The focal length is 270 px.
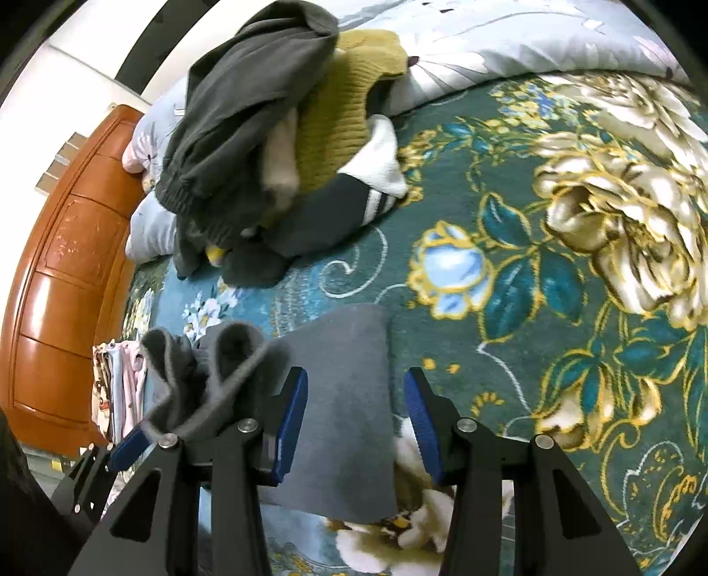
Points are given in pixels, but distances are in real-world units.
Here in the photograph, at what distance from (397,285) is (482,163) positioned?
147 millimetres

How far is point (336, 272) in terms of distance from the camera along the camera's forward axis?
270 mm

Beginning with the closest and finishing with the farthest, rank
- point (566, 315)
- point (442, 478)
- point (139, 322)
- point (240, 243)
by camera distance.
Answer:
point (442, 478) < point (566, 315) < point (240, 243) < point (139, 322)

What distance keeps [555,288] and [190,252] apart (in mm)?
488

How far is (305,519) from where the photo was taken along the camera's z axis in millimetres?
196

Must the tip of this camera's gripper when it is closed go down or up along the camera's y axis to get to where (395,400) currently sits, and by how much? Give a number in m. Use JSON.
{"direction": "down", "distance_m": 0.036}

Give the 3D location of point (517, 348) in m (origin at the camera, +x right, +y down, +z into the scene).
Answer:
(0.111, 0.030, 0.158)

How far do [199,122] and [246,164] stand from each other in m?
0.066

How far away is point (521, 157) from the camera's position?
192 mm

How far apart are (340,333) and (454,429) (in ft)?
0.477

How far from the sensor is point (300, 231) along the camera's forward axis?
0.266m

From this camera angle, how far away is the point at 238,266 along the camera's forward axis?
33.6 centimetres

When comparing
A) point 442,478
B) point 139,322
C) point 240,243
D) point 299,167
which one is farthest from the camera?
point 139,322

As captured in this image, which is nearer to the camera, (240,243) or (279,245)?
(279,245)

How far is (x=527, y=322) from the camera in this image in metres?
0.159

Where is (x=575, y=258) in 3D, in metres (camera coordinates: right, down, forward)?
(0.163, -0.033, 0.148)

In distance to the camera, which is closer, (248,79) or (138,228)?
(248,79)

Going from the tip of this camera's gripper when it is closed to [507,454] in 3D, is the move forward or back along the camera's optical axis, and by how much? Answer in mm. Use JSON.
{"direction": "back", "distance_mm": 66}

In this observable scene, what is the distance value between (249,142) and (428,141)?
190mm

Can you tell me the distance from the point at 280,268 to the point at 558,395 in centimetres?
29.5

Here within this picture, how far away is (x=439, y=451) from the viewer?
0.068 m

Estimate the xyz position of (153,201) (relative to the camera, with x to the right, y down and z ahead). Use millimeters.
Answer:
(-519, -266, 531)

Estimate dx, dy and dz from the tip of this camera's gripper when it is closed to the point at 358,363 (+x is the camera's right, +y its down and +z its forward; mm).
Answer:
(2, 7, 67)

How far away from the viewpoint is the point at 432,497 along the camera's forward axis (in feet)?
0.497

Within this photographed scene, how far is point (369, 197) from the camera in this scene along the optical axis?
0.236 m

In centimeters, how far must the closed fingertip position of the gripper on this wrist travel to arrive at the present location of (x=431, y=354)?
8.5
